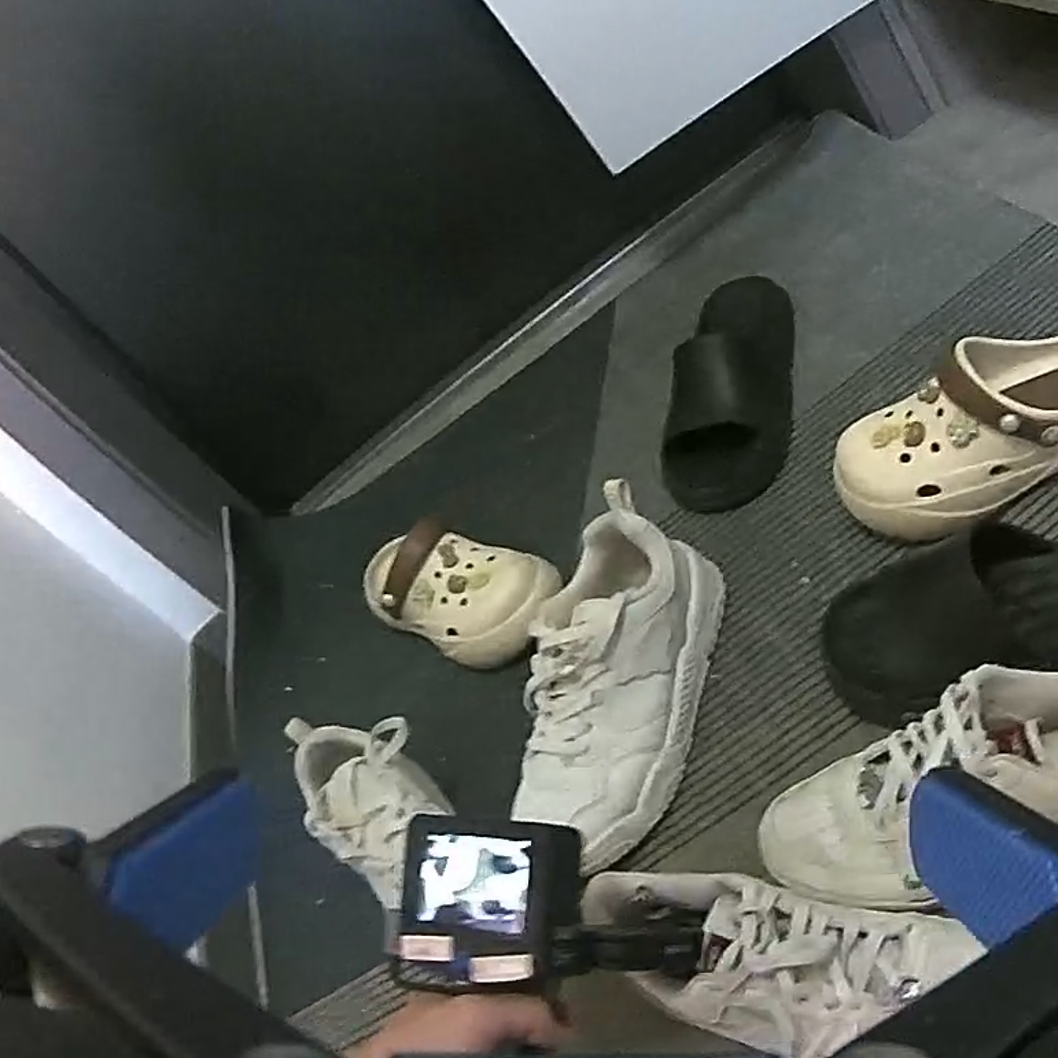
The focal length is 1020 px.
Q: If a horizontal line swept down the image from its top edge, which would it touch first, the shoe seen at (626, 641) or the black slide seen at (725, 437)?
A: the black slide
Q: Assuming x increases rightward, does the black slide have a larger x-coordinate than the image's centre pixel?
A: yes
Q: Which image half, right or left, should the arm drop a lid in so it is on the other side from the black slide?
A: left
